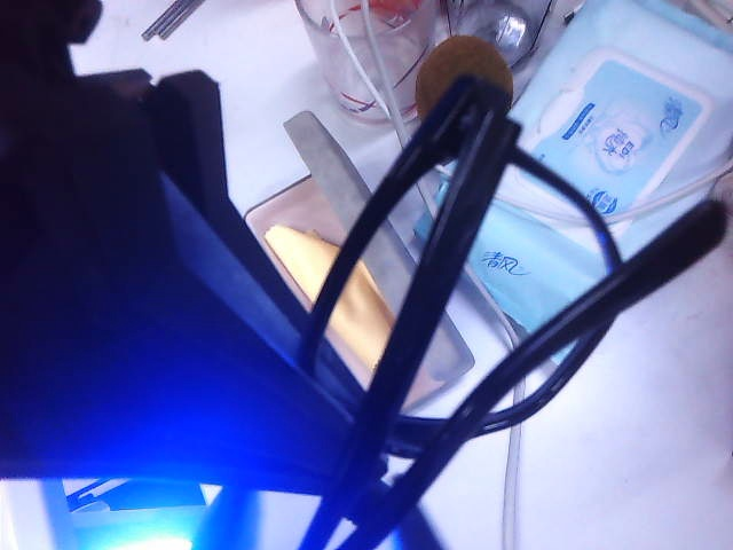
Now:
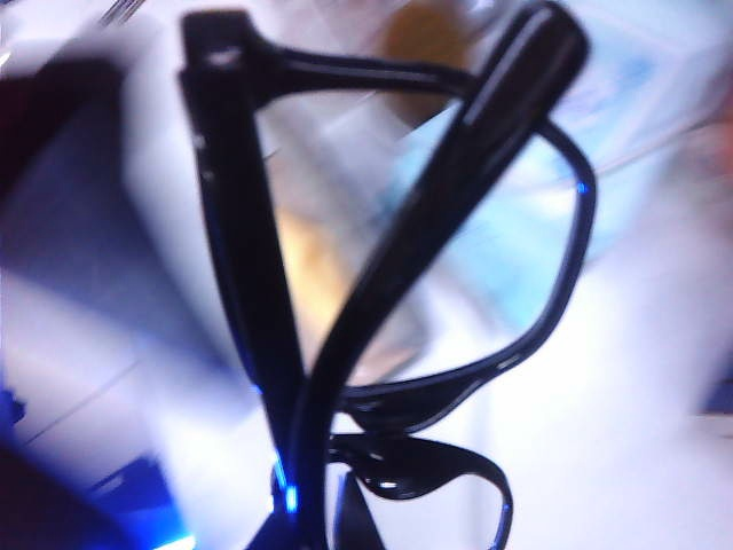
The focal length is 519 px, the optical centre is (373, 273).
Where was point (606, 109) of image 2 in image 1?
[637, 153]
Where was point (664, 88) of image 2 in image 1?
[694, 135]
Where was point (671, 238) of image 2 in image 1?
[696, 280]
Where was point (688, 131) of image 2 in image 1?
[717, 177]
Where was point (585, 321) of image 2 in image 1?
[611, 359]
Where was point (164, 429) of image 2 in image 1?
hidden
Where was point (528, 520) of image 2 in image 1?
out of view
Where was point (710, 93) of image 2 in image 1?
out of view
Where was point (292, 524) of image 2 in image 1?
on the gripper
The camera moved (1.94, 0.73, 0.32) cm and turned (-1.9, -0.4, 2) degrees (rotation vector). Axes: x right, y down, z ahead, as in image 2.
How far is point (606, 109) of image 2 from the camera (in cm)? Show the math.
In image 1: (637, 153)
Lens distortion: small
Corrected for the turn = (637, 153) rotated by (1.9, 0.4, -2) degrees = (639, 125)
Shift in x = 639 - 606 = 33 px
Pixels from centre = 639 - 373 = 266 px
Depth = (focal length × move right - pixels from centre × move ahead) / shift = (519 × 1.94 - 266 × 0.32) / 33 = (1006.86 - 85.12) / 33 = 921.74 / 33 = 27.9 cm
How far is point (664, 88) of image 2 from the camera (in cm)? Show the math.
In image 1: (694, 135)
Lens distortion: small
Corrected for the turn = (694, 135) rotated by (1.9, 0.4, -2) degrees = (697, 104)
Shift in x = 697 - 664 = 33 px
Pixels from centre = 697 - 373 = 324 px
Depth = (focal length × move right - pixels from centre × move ahead) / shift = (519 × 1.94 - 324 × 0.32) / 33 = (1006.86 - 103.68) / 33 = 903.18 / 33 = 27.4 cm
